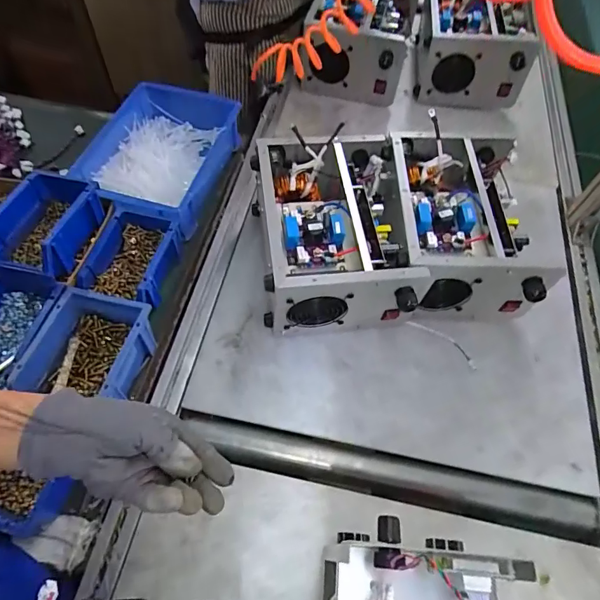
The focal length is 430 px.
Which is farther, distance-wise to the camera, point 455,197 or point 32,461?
point 455,197

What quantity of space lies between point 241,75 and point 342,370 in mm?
749

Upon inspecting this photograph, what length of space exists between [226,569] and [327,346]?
322 mm

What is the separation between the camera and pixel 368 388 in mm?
642

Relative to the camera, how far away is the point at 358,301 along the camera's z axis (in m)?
0.601

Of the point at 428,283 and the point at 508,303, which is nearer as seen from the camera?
the point at 428,283

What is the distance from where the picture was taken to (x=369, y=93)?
947 millimetres

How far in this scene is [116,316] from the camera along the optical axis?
2.010ft

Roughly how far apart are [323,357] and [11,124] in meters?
0.770

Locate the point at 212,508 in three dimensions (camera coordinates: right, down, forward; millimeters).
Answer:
(-70, 168, 346)

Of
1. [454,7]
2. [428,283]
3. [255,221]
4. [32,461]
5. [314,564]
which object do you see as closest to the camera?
[32,461]

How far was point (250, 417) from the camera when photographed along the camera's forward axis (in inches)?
24.51

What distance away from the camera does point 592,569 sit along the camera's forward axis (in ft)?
1.765

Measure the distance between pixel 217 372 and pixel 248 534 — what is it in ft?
0.719

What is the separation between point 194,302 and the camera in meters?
0.714

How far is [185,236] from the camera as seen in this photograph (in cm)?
73.2

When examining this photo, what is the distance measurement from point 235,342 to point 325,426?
187mm

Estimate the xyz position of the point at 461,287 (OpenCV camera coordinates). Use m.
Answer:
(0.237, -0.018, 0.629)

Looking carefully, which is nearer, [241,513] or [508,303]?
[241,513]

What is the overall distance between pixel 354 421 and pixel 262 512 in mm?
176

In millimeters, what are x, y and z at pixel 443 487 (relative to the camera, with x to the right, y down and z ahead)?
(197, 258, 592)

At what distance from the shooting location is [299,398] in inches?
25.03

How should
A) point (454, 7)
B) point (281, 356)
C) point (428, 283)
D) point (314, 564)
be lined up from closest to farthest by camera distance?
point (314, 564), point (428, 283), point (281, 356), point (454, 7)
